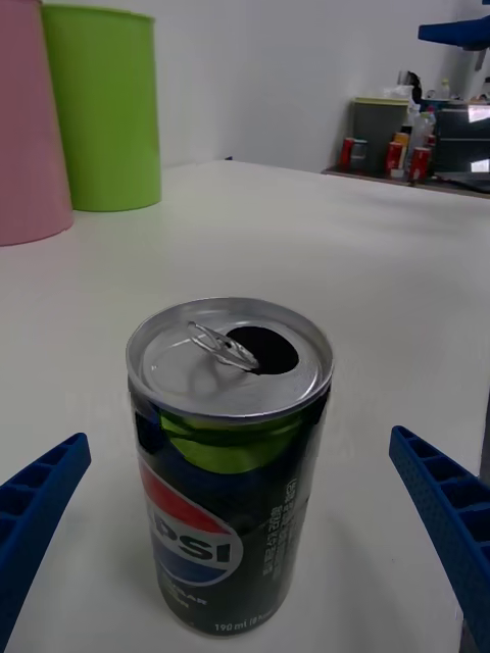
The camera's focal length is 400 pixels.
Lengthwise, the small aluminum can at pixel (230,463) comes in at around 11 centimeters.
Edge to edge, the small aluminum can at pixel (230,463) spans 5 centimeters.
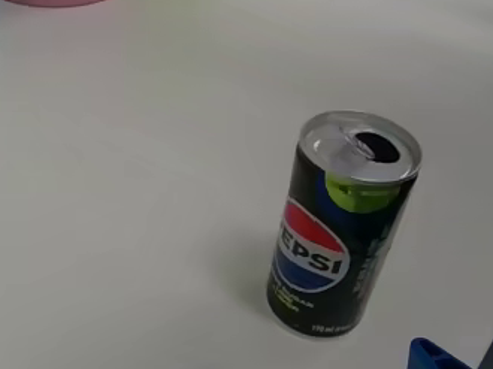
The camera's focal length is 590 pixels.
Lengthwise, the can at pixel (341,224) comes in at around 11 centimeters.
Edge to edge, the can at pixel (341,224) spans 5 centimeters.
